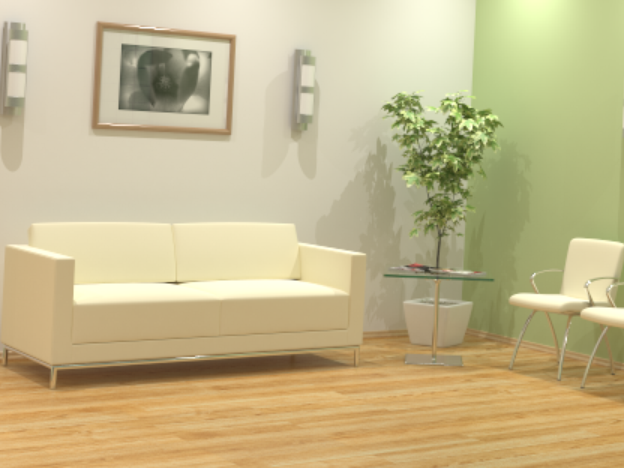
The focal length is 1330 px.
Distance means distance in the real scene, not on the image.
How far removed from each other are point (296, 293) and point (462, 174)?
6.24ft

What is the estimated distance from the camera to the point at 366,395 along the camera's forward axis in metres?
7.88

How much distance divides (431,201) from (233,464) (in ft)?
14.9

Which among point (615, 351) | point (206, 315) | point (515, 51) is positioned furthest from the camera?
point (515, 51)

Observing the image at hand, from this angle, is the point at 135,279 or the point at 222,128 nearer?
the point at 135,279

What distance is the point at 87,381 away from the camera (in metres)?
8.10

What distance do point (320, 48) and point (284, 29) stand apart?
1.06 ft

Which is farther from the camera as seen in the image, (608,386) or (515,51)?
(515,51)

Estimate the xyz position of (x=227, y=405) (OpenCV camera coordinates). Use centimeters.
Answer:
(-45, 93, 749)

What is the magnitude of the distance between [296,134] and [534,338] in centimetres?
231

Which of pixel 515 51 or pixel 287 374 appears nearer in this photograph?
pixel 287 374

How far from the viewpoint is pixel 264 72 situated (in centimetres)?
952

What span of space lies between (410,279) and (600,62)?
2312 millimetres

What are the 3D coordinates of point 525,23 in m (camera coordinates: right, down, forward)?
(1.60, -1.59, 9.87)

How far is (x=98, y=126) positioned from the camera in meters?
8.91

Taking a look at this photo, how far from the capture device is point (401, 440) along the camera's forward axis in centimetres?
673

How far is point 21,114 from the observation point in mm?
8678

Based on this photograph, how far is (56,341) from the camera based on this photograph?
7819mm

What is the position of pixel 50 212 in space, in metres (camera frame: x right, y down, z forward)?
(-1.66, -0.15, 8.84)

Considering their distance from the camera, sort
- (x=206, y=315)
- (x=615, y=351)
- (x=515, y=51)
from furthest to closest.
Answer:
(x=515, y=51), (x=615, y=351), (x=206, y=315)

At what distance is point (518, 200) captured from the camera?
9963 millimetres

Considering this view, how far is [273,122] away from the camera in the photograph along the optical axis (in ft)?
31.5

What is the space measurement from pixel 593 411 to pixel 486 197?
10.00ft
